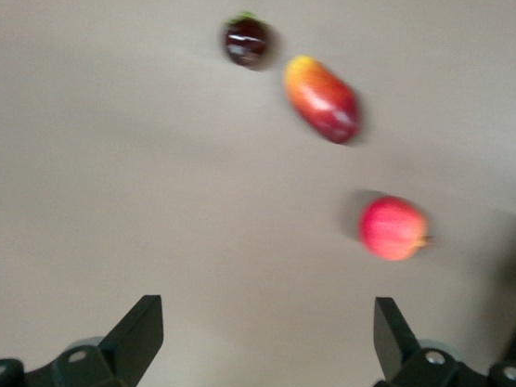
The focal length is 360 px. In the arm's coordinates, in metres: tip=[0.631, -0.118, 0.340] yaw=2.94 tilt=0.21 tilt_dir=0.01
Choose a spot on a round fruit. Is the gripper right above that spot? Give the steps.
Round fruit: at (392, 227)
Where the gripper would land: (333, 191)
Error right in the picture ≈ 0.074 m
Error up in the picture ≈ -0.033 m
Picture right, in the arm's axes = (cos(yaw), sin(yaw)) = (cos(2.94), sin(2.94)) = (-0.980, 0.200)
Picture up, in the arm's axes = (-sin(yaw), cos(yaw)) = (-0.200, -0.980)
Move = error right × picture right + error up × picture up = 0.074 × (-0.980, 0.200) + (-0.033) × (-0.200, -0.980) = (-0.066, 0.047) m
Goal = tip + move = (0.631, -0.118) + (-0.066, 0.047) = (0.565, -0.071) m
Distance to move = √((-0.066)² + 0.047²) = 0.081 m
Lined up (within 0.02 m)? 0.081 ≥ 0.02, so no
